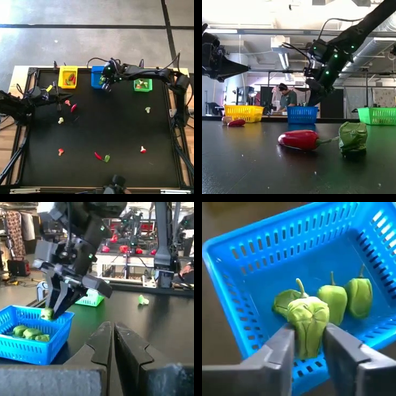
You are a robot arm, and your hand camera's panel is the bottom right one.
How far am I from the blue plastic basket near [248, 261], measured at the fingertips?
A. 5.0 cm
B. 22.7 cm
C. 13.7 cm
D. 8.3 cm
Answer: D.
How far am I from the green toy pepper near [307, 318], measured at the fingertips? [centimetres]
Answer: 1.4 cm.
